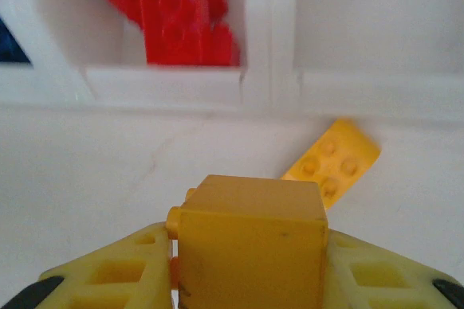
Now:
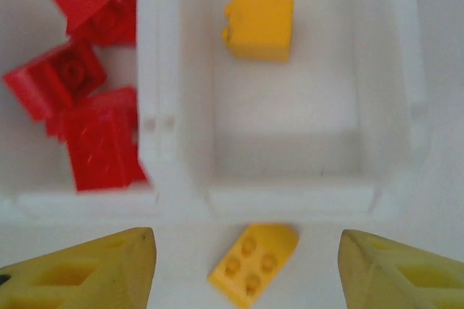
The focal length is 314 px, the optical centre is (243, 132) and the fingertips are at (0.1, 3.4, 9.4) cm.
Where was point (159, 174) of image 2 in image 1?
[261, 31]
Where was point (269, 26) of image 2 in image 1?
out of view
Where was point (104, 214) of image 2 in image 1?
[174, 97]
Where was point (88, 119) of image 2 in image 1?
out of view
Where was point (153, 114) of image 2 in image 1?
out of view
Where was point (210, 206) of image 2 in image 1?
[301, 87]
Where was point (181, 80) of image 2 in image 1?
out of view
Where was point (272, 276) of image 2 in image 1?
[353, 182]
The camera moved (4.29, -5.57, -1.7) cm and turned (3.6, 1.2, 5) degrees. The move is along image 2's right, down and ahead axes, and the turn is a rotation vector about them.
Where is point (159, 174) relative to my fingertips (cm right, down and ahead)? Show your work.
Match in image 1: (261, 31)
Lens distortion: small
Without the rotation = (261, 31) rotated by (-3.6, -1.2, -5) degrees = (246, 52)
Parallax in y = 52 - 174 = -122 px
Pixels from centre = 52 - 132 = -80 px
Depth = (focal length * move down - pixels from centre * move ahead) / parallax = (314 * (-5.57) - (-80) * (-1.7)) / (-122) = (-1748.98 - 136) / (-122) = -1884.98 / (-122) = 15.5 cm
Right of the camera = (x - centre x) * depth / focal length = (159 - 243) * 15.5 / 314 = -4.1 cm
Down from the camera = (y - centre y) * depth / focal length = (174 - 132) * 15.5 / 314 = 2.1 cm
From the fingertips = (right, down, depth) - fingertips = (-4.1, 2.1, 15.5) - (0.1, 3.4, 9.4) = (-4.2, -1.3, 6.1) cm
Between the fingers? no
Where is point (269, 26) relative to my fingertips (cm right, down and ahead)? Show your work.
Match in image 1: out of view, so can't triangulate
Depth: about 18.9 cm
Right of the camera = (x - centre x) * depth / focal length = (269 - 243) * 18.9 / 314 = 1.6 cm
Down from the camera = (y - centre y) * depth / focal length = (26 - 132) * 18.9 / 314 = -6.4 cm
From the fingertips = (right, down, depth) - fingertips = (1.6, -6.4, 18.9) - (0.1, 3.4, 9.4) = (1.5, -9.8, 9.5) cm
Between the fingers? no
